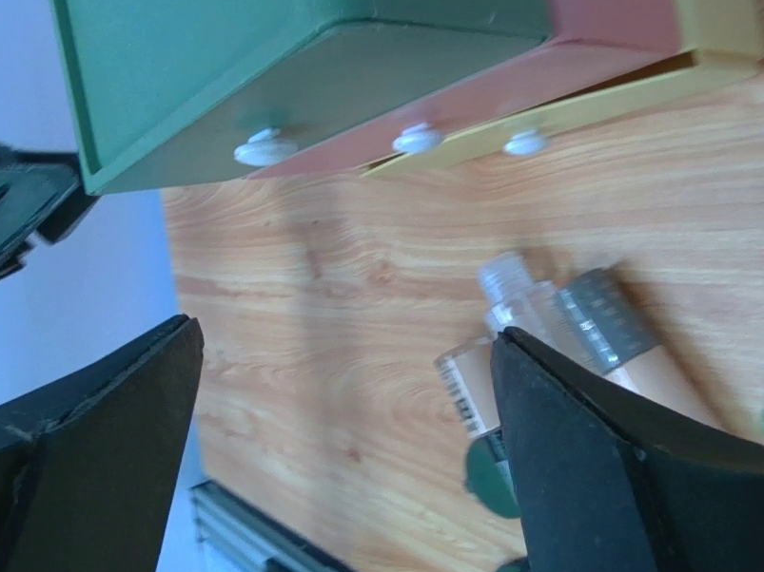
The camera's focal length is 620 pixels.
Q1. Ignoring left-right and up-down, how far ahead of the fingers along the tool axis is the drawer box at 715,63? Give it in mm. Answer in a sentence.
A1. In the gripper's forward direction, the gap from the tips to the drawer box at 715,63 measures 107 mm.

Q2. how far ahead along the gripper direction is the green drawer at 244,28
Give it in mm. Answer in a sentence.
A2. To be level with the green drawer, the gripper must still advance 53 mm.

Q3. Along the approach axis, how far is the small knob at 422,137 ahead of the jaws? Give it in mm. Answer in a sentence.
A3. Only counting the approach direction, the small knob at 422,137 is forward of the fingertip plane by 111 mm.

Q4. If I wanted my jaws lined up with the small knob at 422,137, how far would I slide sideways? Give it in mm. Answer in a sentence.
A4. The lateral shift required before the jaws line up with the small knob at 422,137 is 31 mm right.

